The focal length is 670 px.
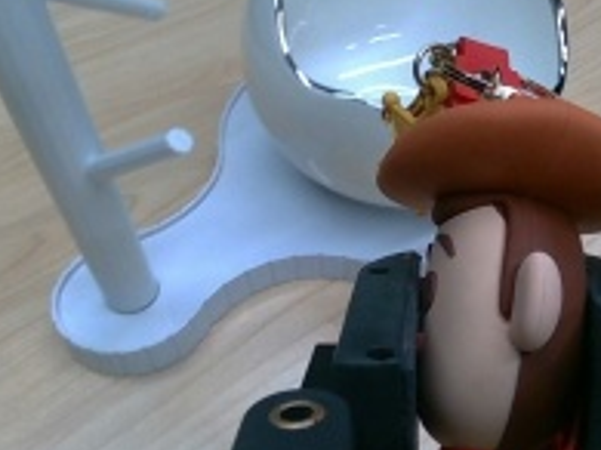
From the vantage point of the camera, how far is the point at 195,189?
1.081 ft

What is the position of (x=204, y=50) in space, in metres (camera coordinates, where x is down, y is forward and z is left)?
(-0.098, 0.402, 0.051)

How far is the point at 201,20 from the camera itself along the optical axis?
1.383 feet

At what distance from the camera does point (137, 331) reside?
0.262 m

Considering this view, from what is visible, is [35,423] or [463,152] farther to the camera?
[35,423]

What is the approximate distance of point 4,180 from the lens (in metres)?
0.340

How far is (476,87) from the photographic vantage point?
12.1 centimetres

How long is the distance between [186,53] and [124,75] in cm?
3.6

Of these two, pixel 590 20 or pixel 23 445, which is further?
pixel 590 20

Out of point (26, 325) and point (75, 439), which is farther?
point (26, 325)

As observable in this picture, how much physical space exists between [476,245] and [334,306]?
196 mm

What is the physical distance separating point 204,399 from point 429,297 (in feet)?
0.599

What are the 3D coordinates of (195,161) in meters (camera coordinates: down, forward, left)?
(-0.030, 0.342, 0.049)

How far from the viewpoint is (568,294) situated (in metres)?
0.084

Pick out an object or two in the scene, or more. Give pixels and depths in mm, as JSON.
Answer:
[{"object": "egg-shaped white bowl", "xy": [392, 41], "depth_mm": 333}, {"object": "small cowboy figure keychain", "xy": [500, 319], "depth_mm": 84}]

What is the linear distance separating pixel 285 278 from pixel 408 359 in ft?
0.705

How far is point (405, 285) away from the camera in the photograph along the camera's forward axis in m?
0.095

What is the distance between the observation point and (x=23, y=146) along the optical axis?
13.93 inches
